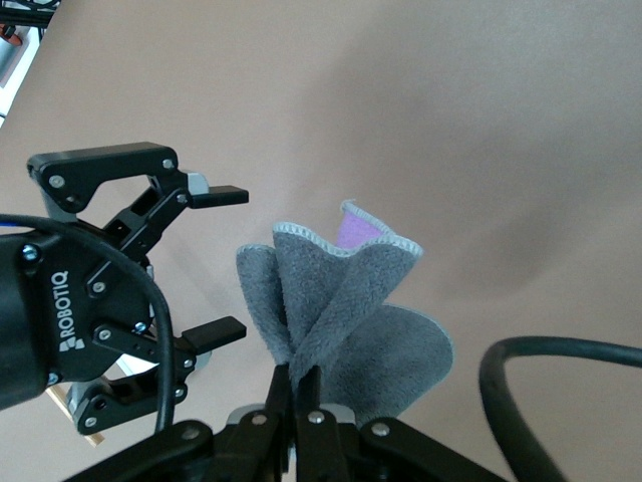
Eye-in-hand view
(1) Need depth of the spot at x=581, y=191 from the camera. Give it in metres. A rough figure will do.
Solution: Somewhere near 0.36 m.
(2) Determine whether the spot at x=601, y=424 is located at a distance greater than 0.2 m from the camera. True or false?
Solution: True.
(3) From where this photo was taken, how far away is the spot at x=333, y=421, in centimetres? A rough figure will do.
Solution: Close to 12 cm.
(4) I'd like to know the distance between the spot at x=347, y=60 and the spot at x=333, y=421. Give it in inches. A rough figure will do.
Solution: They're about 15 in apart.
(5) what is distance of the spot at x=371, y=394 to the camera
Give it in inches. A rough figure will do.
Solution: About 7 in from the camera.
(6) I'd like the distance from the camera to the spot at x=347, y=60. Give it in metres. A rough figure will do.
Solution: Approximately 0.40 m.
